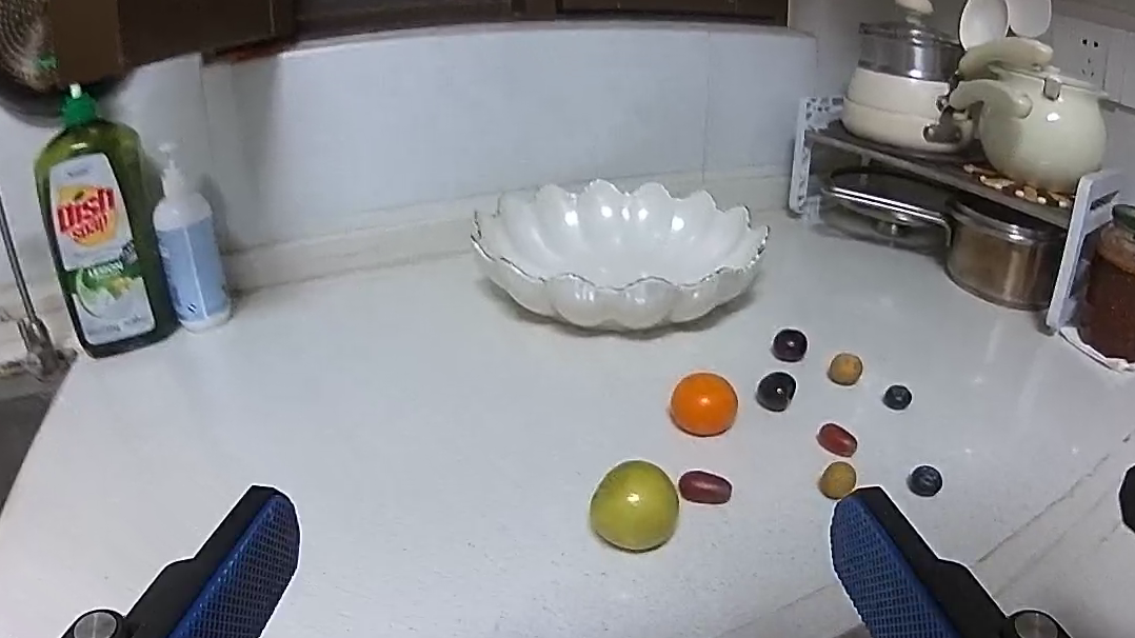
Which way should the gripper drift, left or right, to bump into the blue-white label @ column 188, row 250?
left
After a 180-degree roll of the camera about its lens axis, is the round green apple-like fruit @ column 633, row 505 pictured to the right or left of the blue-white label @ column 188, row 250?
left
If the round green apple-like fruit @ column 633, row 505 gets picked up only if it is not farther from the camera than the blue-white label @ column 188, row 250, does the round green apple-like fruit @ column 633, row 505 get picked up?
yes
